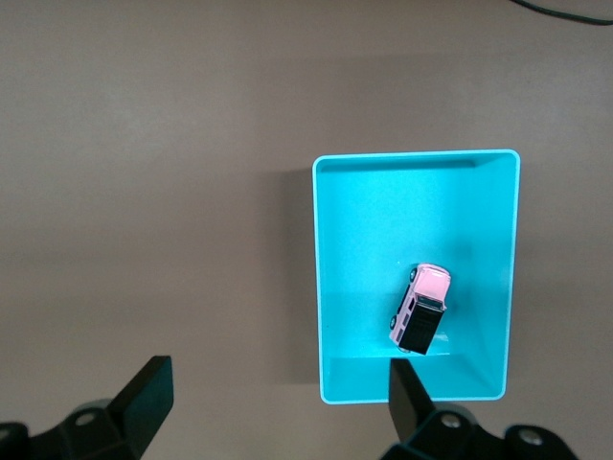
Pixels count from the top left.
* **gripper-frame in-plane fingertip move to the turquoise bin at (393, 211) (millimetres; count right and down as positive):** 138, -45
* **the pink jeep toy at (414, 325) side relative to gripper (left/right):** right
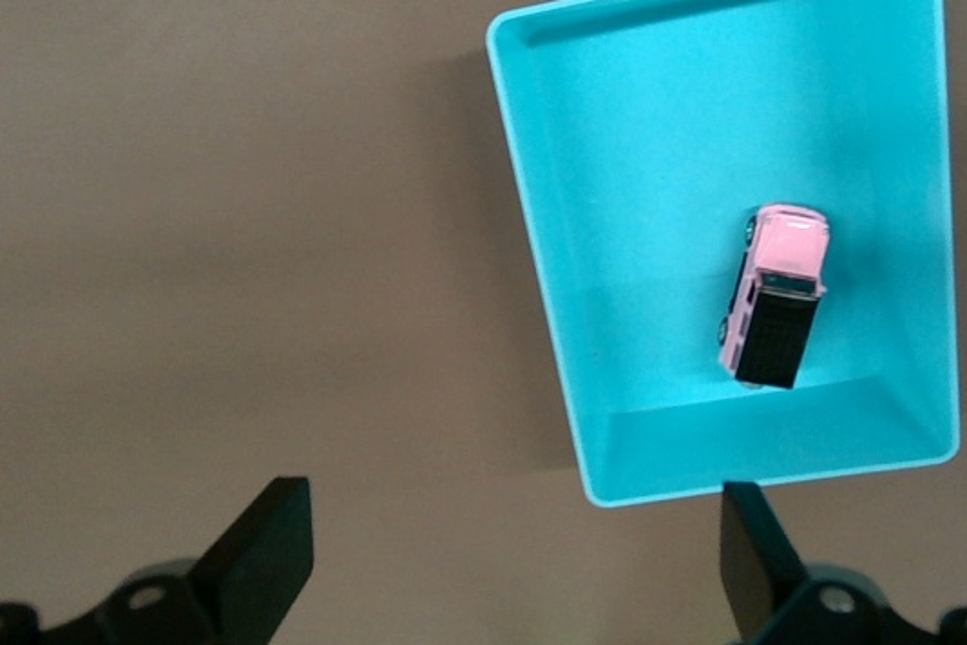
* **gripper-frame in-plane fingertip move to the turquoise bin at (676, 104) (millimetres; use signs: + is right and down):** 89, -117
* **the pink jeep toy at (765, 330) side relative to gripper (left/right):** right
